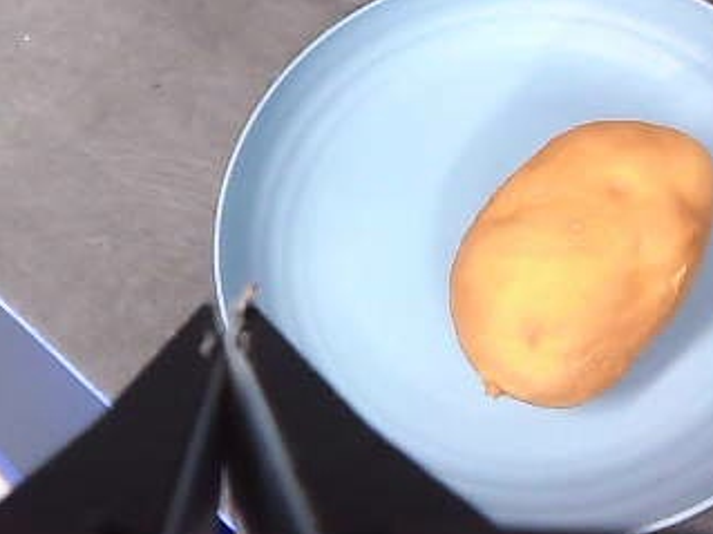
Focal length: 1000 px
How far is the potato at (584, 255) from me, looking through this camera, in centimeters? Maybe 27.8cm.
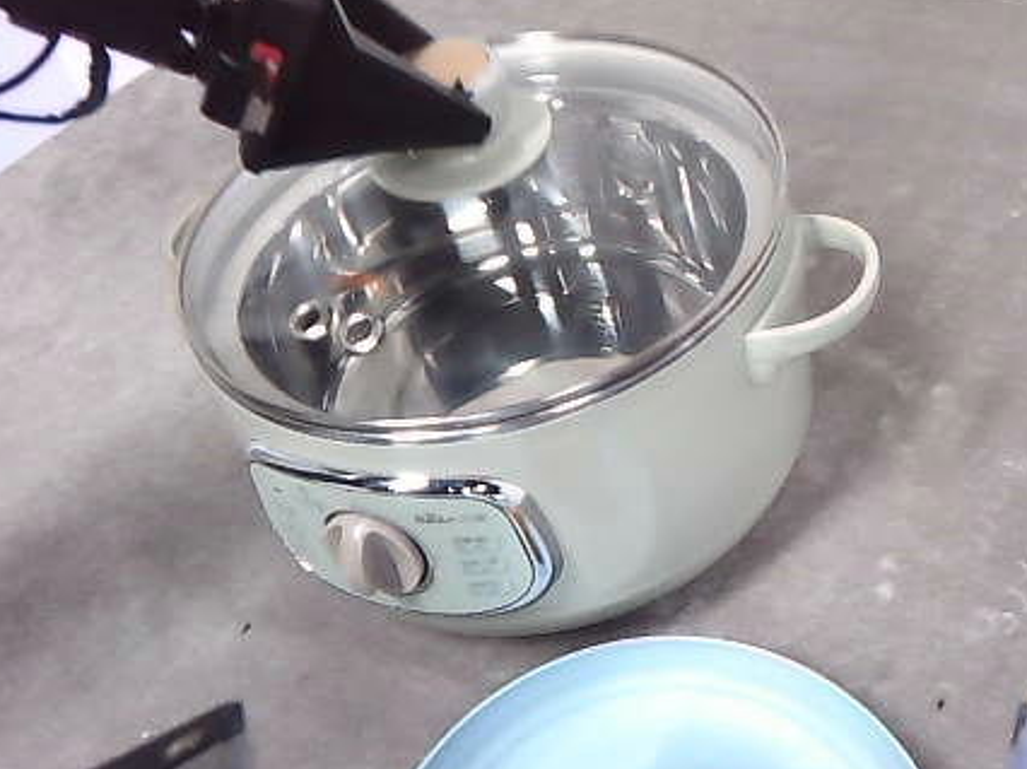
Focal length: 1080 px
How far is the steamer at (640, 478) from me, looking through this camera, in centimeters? Maybe 38.5cm.
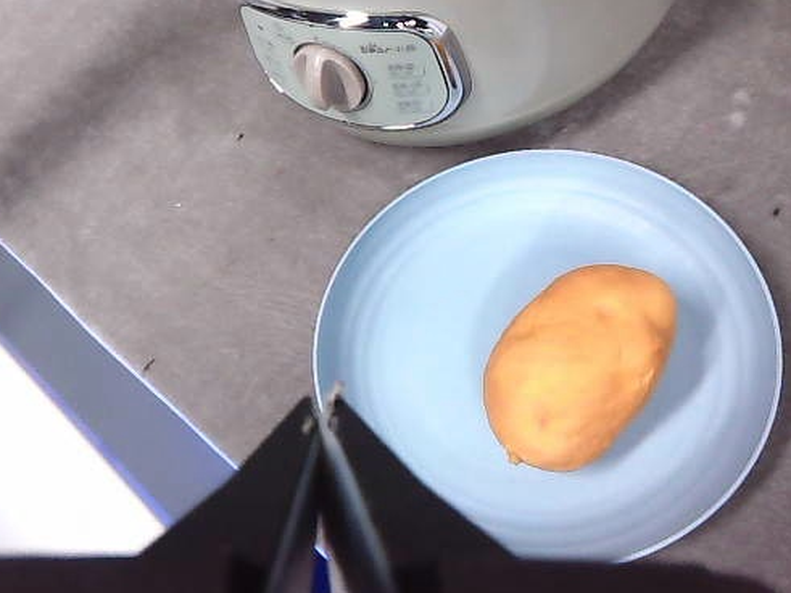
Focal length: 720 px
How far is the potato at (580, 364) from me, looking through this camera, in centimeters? Maybe 27.8cm.
